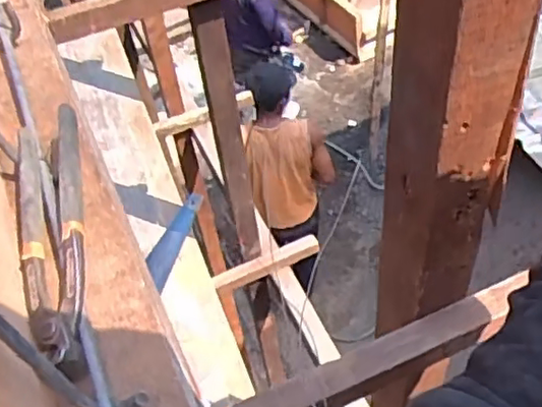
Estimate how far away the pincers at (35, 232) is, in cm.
46.4
